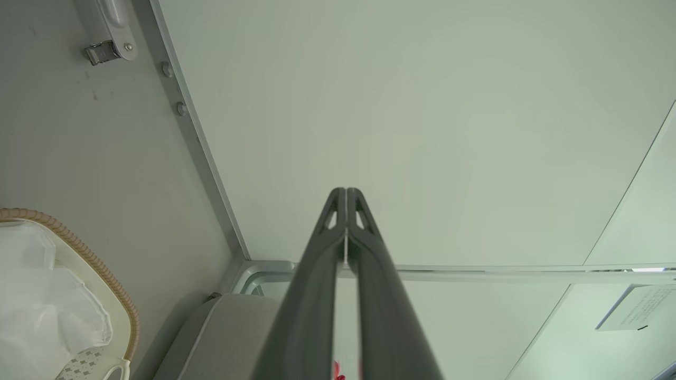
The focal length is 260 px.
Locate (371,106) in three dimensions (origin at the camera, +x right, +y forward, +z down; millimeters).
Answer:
(73, 596, -173)

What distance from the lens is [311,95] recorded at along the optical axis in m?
0.60

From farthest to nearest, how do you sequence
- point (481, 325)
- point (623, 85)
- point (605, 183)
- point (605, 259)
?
point (481, 325), point (605, 259), point (605, 183), point (623, 85)

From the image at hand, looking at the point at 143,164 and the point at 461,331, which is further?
the point at 461,331

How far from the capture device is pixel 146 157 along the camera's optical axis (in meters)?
0.58

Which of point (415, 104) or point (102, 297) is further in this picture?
point (415, 104)

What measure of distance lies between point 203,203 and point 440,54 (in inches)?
29.90

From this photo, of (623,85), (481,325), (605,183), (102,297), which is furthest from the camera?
(481,325)

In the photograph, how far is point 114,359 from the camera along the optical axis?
358mm

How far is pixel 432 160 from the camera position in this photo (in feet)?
2.15

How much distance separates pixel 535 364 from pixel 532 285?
60.5cm

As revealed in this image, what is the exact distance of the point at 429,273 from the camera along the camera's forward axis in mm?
894

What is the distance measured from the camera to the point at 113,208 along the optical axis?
502mm

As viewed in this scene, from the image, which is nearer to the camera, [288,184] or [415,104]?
[415,104]

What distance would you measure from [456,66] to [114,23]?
0.64 meters

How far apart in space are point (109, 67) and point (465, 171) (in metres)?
0.82

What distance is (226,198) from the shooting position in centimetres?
78.8

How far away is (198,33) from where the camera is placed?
54.2 cm

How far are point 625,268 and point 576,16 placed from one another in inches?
30.81

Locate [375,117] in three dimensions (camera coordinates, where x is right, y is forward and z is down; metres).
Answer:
(0.086, 0.611, -0.150)

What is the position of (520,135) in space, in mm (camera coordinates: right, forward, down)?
(412, 579, -103)

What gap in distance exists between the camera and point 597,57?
1.543ft

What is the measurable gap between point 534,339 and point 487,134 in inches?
38.14
